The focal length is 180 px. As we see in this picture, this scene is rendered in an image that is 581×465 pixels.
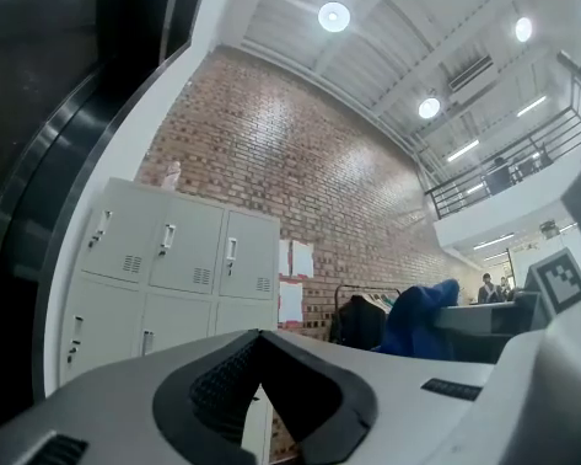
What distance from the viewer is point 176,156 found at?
122.7cm

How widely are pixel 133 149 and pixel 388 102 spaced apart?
5.38 m

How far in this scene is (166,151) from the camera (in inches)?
46.92

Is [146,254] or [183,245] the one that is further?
[183,245]

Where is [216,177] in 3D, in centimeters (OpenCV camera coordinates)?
(-57.6, -43.9, 136.1)

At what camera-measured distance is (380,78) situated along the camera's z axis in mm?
3463

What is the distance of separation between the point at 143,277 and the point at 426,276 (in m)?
3.73

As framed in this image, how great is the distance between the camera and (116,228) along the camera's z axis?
0.55 meters

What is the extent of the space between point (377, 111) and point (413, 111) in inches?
44.43

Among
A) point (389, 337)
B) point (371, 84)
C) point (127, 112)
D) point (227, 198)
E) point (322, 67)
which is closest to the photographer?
point (389, 337)

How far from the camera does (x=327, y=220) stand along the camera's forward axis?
1.86m

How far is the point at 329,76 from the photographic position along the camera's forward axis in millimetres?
3454

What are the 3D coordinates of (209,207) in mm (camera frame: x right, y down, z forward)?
(-381, -121, 818)

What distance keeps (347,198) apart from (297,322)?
1.52 meters

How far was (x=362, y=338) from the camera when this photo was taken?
1.21m

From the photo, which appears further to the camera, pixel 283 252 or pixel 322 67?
pixel 322 67

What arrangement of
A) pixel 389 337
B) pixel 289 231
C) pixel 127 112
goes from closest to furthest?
pixel 389 337
pixel 127 112
pixel 289 231

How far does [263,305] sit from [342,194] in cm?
173.2

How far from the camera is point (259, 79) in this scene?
91.18 inches

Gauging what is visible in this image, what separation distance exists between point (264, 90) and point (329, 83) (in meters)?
2.07

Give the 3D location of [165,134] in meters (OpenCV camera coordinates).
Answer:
(-1.021, -0.832, 1.230)

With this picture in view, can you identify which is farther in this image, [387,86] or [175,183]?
[387,86]

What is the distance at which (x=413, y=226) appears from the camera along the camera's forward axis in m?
3.11
